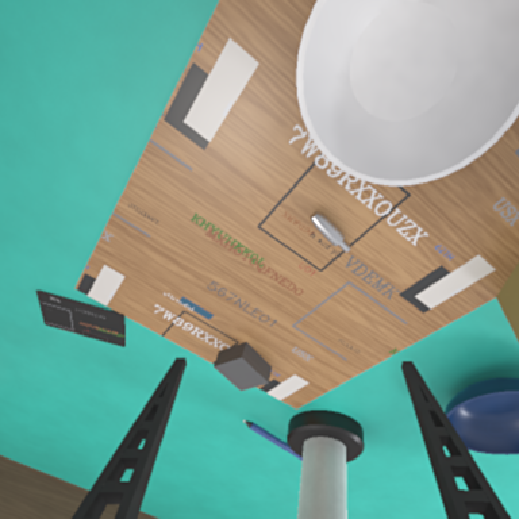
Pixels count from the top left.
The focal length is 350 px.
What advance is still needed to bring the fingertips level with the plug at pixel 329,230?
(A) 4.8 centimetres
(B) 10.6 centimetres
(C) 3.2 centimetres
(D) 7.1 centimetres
B
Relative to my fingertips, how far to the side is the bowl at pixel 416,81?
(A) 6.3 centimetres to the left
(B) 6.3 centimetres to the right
B
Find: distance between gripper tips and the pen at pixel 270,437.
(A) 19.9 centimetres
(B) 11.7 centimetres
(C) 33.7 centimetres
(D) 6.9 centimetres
C
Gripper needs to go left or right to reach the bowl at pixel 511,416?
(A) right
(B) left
A
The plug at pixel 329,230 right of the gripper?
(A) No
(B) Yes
B
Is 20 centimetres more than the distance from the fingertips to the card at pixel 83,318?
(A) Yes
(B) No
B
